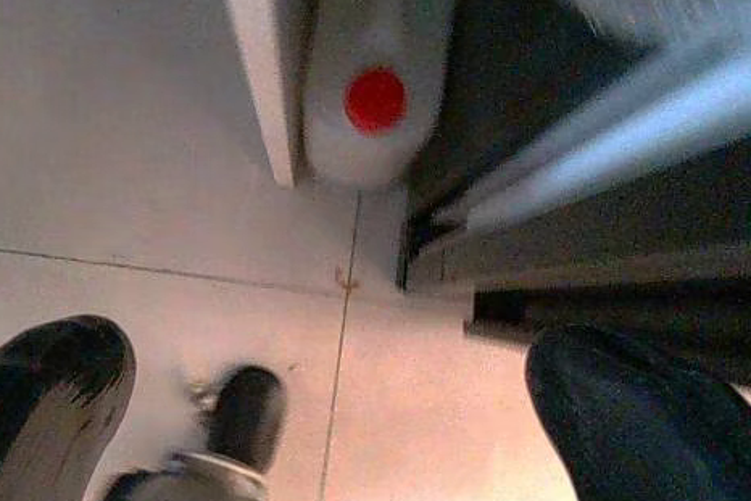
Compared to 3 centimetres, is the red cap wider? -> Yes
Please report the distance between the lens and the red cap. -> The red cap sits about 46.5 centimetres away.
